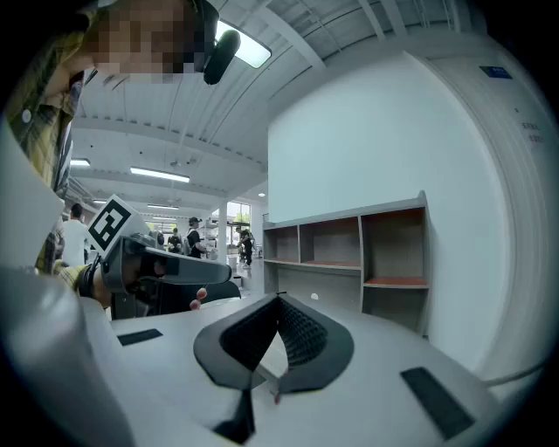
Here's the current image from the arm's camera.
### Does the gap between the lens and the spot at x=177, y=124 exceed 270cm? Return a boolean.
False

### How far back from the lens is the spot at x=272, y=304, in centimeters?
9.7cm

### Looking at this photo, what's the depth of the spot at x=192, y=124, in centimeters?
145.4cm

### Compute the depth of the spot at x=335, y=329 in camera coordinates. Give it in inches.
2.2in

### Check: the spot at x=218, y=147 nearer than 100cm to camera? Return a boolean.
False

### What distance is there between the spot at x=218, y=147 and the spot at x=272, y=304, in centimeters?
268.5cm

